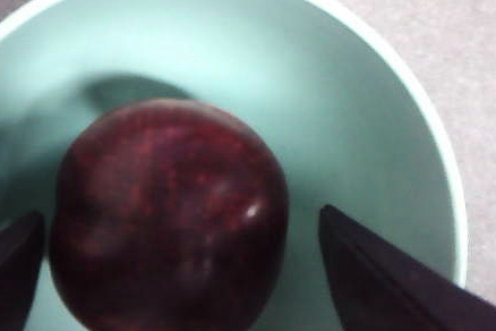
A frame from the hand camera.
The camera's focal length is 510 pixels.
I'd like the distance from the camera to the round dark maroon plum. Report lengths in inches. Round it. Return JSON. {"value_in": 4}
